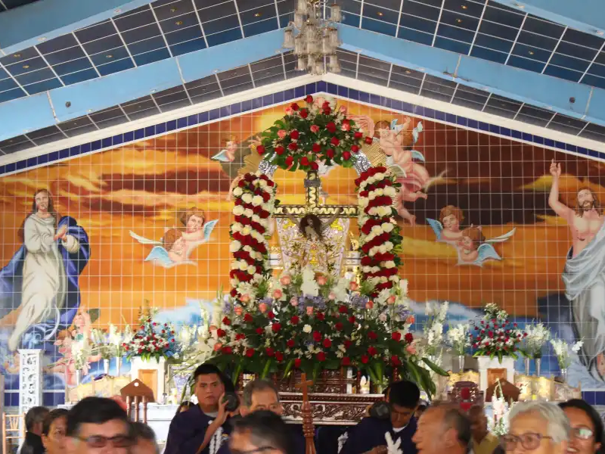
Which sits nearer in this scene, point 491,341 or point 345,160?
point 345,160

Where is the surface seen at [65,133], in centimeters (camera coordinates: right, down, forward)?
(-385, -151, 1603)

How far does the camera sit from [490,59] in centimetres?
1438

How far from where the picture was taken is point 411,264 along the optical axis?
15.9 meters

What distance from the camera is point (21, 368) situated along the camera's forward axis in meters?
15.0

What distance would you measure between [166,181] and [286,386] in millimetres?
9711

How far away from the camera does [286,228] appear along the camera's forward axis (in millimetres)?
13326

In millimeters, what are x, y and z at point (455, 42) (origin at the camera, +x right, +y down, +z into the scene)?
(2171, -2611, 14082)

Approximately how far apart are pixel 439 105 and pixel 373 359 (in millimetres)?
9934

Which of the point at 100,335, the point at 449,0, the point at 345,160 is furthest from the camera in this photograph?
the point at 100,335

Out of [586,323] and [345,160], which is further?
[586,323]

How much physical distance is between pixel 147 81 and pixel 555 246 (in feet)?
22.8

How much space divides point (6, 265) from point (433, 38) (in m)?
7.72

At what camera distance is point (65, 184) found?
53.4ft

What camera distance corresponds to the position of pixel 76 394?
14.2 metres

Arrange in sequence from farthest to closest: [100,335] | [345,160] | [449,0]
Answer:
[100,335] > [449,0] > [345,160]

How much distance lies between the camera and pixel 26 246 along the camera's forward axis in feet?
52.9

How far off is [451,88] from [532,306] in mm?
3685

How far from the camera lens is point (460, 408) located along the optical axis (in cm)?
413

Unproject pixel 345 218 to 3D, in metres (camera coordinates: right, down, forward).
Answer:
(0.60, -0.12, 13.98)

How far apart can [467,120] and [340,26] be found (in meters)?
2.90

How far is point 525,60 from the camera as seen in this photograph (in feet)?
45.9

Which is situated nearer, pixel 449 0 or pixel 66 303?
pixel 449 0
